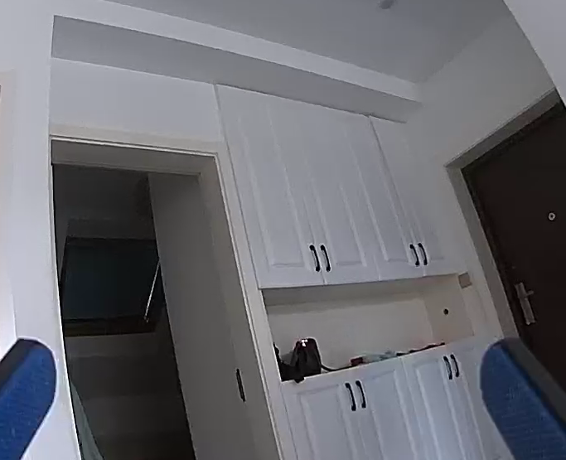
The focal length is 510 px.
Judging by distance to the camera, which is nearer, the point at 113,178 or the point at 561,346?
the point at 561,346

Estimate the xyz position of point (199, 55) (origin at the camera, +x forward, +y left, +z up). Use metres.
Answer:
(1.904, 0.326, 0.681)

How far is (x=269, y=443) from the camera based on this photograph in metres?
1.603

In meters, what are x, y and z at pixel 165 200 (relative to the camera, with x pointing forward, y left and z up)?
(2.339, 0.546, 0.132)

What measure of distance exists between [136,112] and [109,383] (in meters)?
2.248

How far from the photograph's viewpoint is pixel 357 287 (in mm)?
2109

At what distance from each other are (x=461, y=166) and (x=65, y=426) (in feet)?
7.456

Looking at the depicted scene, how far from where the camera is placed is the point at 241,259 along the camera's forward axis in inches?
70.75

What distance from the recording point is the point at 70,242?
3168mm

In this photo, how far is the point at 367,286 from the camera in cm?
215.3

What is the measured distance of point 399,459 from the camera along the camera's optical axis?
1.793 meters

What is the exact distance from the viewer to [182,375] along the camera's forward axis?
2.175 meters

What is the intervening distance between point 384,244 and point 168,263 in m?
0.977

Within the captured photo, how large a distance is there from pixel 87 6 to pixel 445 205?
196.0 centimetres

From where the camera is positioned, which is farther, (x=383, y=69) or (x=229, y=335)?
(x=383, y=69)

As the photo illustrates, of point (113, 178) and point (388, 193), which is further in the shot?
point (113, 178)

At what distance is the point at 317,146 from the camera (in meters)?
2.282

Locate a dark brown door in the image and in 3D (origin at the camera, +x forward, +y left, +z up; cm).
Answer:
(558, 263), at (219.8, -131.8, -18.1)
